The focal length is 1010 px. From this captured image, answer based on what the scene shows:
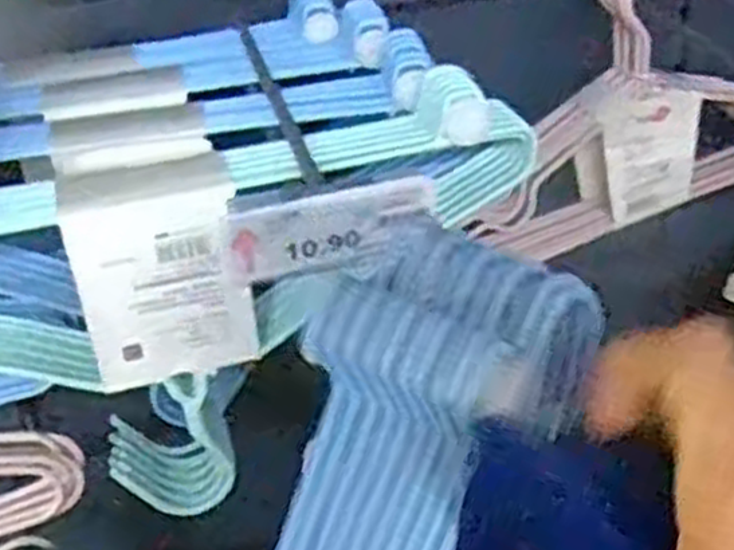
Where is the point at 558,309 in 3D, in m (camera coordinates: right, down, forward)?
(0.050, 0.009, 0.264)

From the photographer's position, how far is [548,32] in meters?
0.797

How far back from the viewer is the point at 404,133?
1.711 ft

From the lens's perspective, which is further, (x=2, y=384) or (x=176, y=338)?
(x=2, y=384)

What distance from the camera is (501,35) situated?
0.792m

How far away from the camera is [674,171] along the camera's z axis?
2.499 feet

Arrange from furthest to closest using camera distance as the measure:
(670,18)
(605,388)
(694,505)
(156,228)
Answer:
(670,18) → (156,228) → (605,388) → (694,505)

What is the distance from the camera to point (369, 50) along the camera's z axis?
2.004 feet

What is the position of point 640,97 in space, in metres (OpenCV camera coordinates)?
(0.192, -0.124, 0.704)

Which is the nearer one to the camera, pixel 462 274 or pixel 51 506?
pixel 462 274

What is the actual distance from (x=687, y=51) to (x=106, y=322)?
1.791 feet

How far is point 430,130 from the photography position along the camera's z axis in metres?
0.519

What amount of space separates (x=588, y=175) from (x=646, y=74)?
3.40 inches

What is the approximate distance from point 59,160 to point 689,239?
0.595 m

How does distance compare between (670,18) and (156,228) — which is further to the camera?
(670,18)

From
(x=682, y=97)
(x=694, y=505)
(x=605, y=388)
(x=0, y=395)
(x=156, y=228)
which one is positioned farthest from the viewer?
(x=682, y=97)

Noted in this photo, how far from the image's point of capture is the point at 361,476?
259 millimetres

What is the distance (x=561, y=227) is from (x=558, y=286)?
0.480 meters

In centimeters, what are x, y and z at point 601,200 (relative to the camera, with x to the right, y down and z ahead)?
(17.5, -5.5, 75.1)

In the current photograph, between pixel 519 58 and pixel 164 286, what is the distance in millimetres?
406

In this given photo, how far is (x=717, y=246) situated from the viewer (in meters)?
0.917

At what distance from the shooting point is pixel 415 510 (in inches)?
10.04

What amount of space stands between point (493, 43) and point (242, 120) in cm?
30.0
